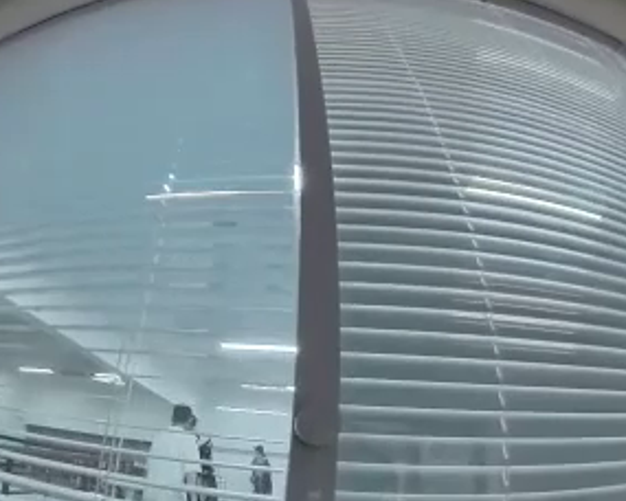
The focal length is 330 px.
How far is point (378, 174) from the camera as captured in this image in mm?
381

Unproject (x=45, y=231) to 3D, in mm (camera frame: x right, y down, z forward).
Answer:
(-319, -45, 332)

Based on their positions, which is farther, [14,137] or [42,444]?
[14,137]

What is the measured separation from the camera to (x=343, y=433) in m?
0.223

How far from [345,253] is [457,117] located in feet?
0.953

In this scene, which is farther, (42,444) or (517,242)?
(517,242)

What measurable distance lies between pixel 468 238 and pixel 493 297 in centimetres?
6.4

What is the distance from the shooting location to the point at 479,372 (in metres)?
0.265

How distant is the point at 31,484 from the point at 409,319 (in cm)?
37.0

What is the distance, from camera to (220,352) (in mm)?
264

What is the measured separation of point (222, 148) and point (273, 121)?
0.247ft

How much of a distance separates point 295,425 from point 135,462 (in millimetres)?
139

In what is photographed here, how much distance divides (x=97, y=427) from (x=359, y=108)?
18.66 inches

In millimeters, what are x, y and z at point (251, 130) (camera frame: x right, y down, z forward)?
(-71, -152, 425)

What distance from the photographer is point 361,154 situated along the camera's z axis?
0.395m

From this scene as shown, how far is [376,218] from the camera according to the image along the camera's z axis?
0.345m

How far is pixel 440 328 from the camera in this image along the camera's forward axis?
28.3 centimetres

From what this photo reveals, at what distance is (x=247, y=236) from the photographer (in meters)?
0.332

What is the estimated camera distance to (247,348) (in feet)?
0.879

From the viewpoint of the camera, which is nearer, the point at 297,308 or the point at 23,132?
the point at 297,308

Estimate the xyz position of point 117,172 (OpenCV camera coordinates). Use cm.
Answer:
(-23.7, -11.3, 38.6)
